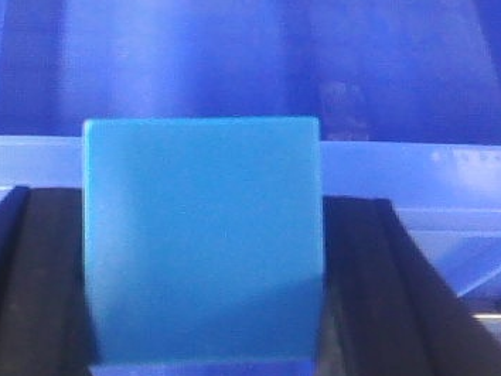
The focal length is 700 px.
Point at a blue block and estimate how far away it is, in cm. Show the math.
Position in the image: (204, 208)
Edge pixels: (201, 118), (206, 360)
Span in the image = sqrt((206 - 201)^2 + (360 - 118)^2) = 242 px
Actual span: about 3.5 cm
Depth = focal length * actual span / span in the image = 700 * 3.5 / 242 = 10.1 cm
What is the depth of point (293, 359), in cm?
10.2
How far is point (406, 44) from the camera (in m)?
0.448
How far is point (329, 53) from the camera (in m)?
0.437
